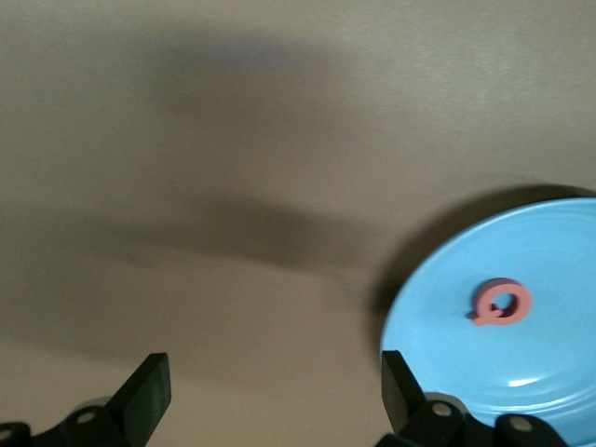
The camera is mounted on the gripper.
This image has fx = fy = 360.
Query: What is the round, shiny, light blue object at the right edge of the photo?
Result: A plate or shallow dish.
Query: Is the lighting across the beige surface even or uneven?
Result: Uneven
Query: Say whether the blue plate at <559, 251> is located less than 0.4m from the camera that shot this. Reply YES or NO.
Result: YES
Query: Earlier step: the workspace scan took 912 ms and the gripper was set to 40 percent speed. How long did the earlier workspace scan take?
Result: The workspace scan took 912 ms.
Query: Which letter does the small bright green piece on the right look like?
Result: It's pink, not green; it looks like a Q.
